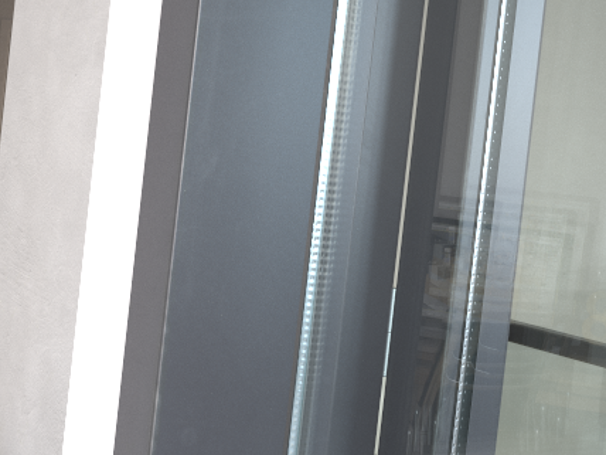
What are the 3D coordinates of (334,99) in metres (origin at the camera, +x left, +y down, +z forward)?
(-0.02, -0.10, 0.99)

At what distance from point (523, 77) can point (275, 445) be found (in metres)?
0.36

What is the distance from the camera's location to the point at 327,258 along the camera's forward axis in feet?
3.21

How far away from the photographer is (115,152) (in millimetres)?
958

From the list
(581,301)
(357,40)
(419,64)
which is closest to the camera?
(581,301)

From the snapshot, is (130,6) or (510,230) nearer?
(510,230)

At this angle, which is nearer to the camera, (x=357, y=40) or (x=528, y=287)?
(x=528, y=287)

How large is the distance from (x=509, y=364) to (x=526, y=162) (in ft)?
0.43

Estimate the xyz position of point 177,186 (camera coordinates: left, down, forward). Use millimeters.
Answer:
(93, -30, 928)

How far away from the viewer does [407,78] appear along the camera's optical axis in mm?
915

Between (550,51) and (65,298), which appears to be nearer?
(550,51)

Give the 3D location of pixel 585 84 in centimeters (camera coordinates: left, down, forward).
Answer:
(-17, -9, 78)

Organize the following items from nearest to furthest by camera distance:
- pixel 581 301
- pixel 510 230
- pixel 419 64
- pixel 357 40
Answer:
pixel 581 301 < pixel 510 230 < pixel 419 64 < pixel 357 40

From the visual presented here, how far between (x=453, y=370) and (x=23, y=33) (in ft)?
1.62

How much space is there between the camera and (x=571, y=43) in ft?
2.58

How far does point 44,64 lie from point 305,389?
0.35 m

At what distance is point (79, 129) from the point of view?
974mm

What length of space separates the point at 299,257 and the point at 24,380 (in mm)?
252

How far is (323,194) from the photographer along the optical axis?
990mm

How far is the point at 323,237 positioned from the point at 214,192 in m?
0.10

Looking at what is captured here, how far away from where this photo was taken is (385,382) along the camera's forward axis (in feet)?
2.99

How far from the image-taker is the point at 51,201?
101 cm

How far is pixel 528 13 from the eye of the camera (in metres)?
0.82
